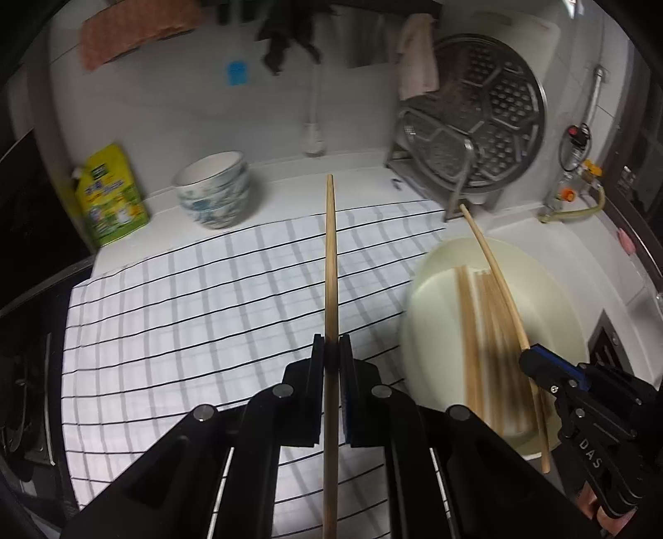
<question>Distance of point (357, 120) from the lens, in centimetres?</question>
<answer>approx. 45.0cm</answer>
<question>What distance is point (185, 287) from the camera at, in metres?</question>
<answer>approx. 0.310m</answer>
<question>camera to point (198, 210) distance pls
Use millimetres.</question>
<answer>approx. 325mm</answer>
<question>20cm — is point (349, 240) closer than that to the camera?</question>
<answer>nope</answer>
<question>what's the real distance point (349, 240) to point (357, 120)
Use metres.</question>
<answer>approx. 0.278m</answer>
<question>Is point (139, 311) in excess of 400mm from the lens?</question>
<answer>nope</answer>
